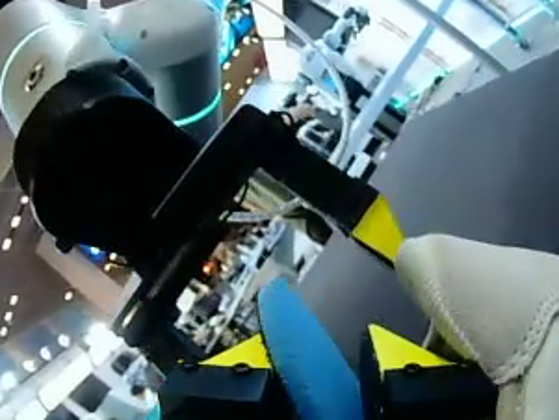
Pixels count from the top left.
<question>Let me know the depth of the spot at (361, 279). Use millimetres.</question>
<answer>537 mm</answer>
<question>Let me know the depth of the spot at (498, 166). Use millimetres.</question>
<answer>332 mm</answer>
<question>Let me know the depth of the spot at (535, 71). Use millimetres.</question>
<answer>348 mm</answer>
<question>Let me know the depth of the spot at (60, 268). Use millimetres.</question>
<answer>6363 mm</answer>
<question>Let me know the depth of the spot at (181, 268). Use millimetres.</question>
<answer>186 mm</answer>
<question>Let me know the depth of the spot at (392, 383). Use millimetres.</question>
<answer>79 mm</answer>
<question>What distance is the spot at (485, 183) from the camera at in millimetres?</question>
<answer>343 mm</answer>
